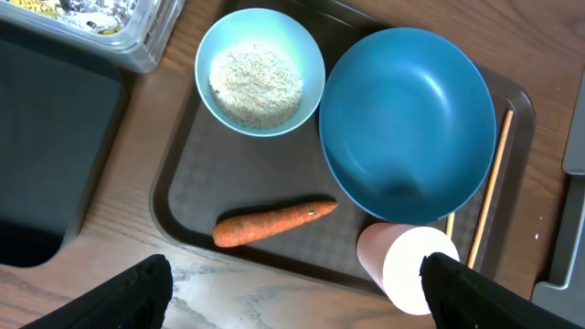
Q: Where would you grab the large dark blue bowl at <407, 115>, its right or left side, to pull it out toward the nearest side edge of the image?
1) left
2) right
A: 2
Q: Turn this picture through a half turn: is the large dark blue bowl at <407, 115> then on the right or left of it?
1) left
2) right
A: 1
